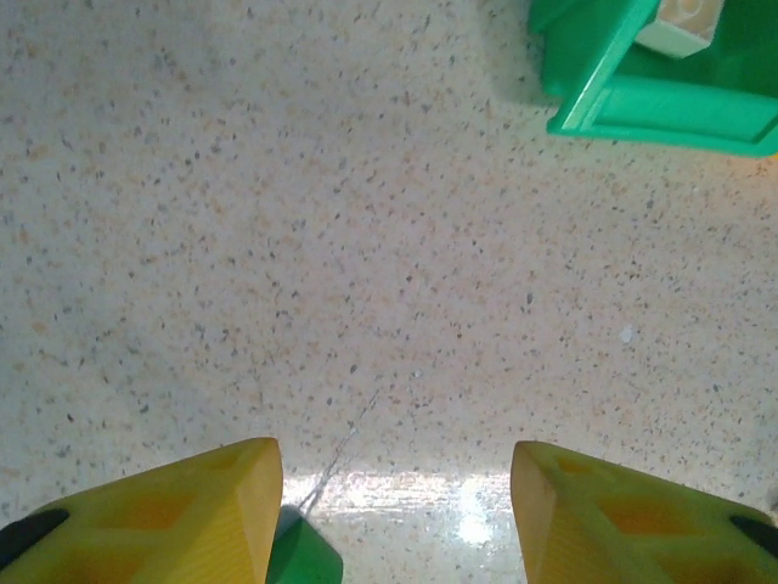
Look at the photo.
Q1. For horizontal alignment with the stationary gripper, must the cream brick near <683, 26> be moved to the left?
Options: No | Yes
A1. Yes

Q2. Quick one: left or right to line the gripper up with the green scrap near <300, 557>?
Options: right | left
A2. left

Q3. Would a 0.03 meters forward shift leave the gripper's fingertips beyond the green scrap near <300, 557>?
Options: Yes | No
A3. No

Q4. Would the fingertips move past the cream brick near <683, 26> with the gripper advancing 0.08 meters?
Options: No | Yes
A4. No

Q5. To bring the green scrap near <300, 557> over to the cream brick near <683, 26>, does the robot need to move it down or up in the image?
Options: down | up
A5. up

